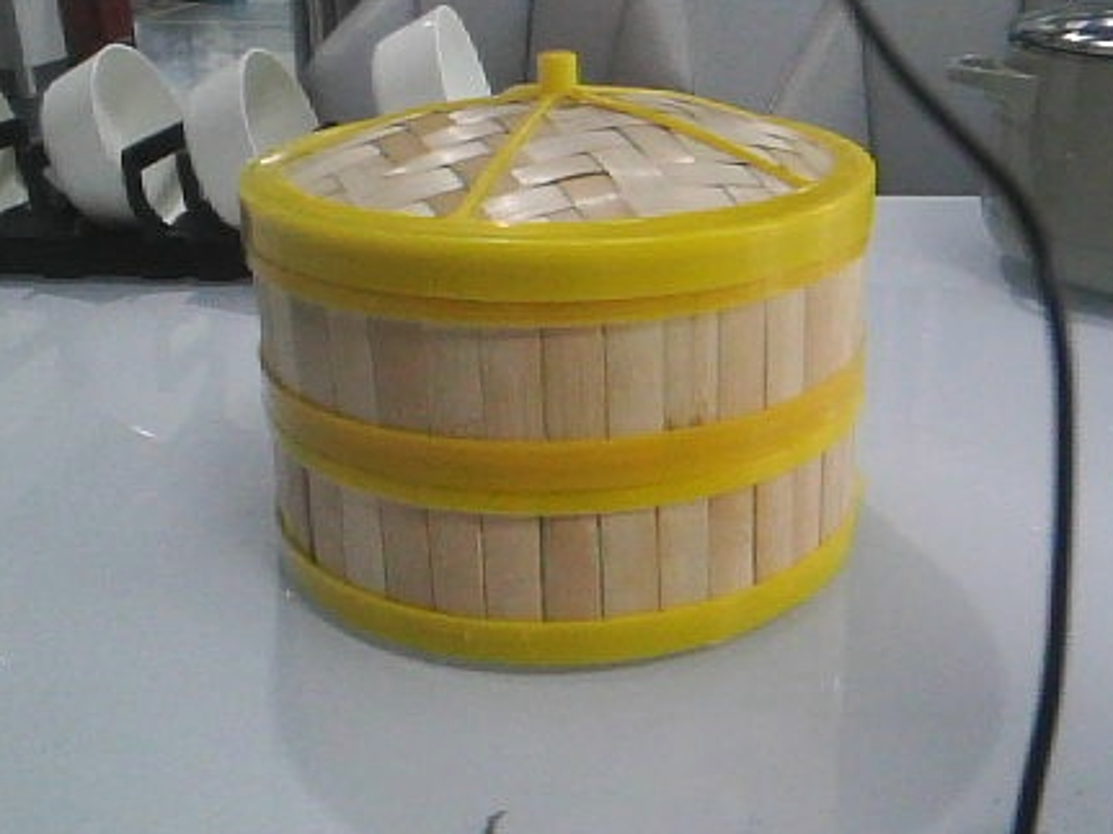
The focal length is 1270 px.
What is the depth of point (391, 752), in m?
0.37
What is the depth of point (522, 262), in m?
0.35
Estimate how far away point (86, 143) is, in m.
0.75
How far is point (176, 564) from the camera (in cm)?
46.9
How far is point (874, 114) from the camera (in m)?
1.08
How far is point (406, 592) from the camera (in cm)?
40.2
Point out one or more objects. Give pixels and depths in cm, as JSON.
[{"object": "black dish rack", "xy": [3, 215], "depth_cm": 84.9}]
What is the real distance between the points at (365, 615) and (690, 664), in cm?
10.7
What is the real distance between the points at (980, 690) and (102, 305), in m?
0.57
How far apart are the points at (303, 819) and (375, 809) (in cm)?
1.9
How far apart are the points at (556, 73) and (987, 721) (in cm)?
25.3
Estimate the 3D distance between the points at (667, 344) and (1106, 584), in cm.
19.5
